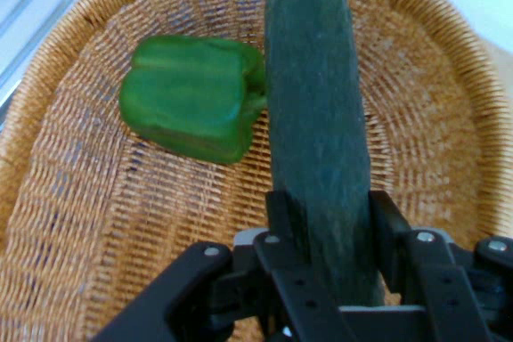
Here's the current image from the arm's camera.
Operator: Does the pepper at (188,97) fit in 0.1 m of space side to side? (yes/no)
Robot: yes
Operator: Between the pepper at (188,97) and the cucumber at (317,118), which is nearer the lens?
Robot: the cucumber
